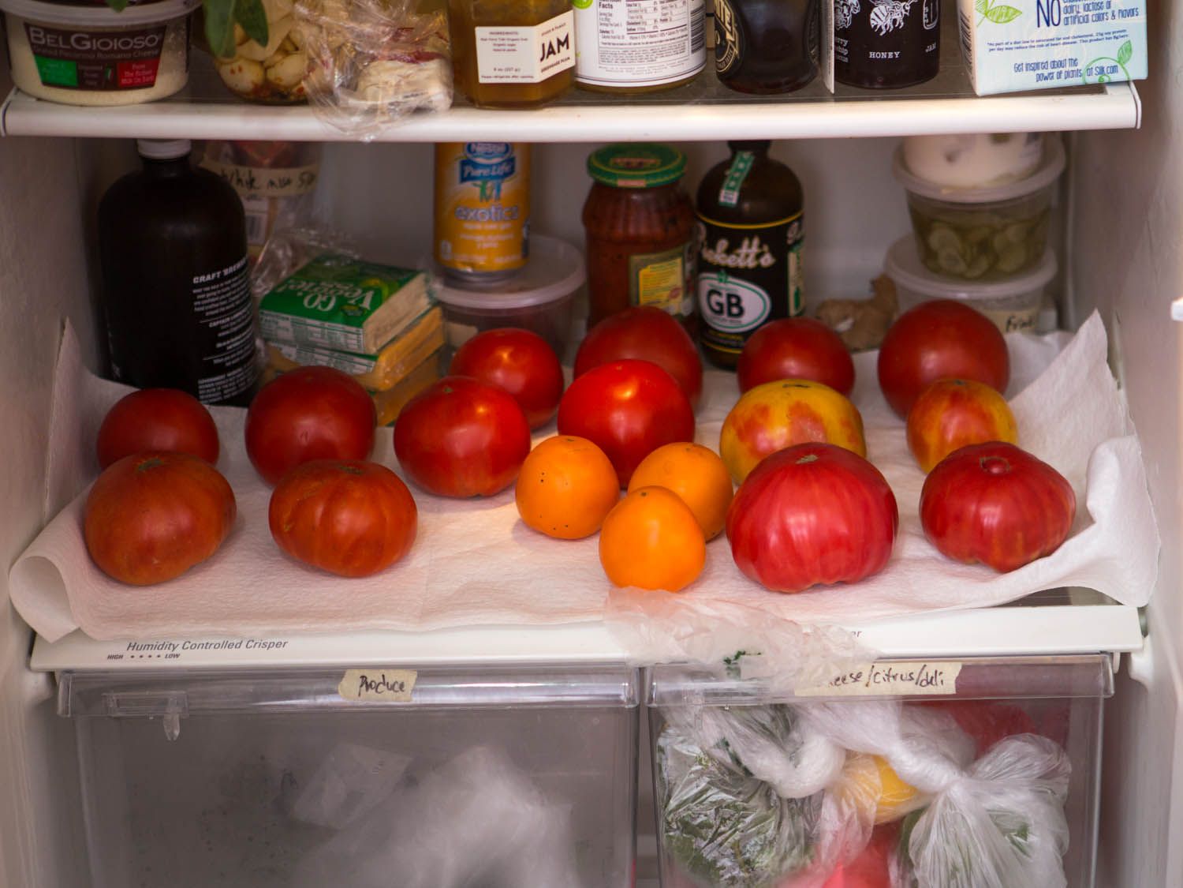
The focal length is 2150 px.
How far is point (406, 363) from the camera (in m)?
1.352
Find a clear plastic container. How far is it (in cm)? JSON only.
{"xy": [983, 220], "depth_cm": 134.5}
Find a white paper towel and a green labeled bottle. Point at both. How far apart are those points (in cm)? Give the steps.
White paper towel: at (565, 572), depth ≈ 119.9 cm
Green labeled bottle: at (747, 250), depth ≈ 135.5 cm
Difference across the image ≈ 22.4 cm
Depth difference = 135.5 - 119.9 = 15.6 cm
Distance = √(difference across the image² + depth difference²) = √(22.4² + 15.6²) = 27.3 cm
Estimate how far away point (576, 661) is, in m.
1.152
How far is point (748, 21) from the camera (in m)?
1.145
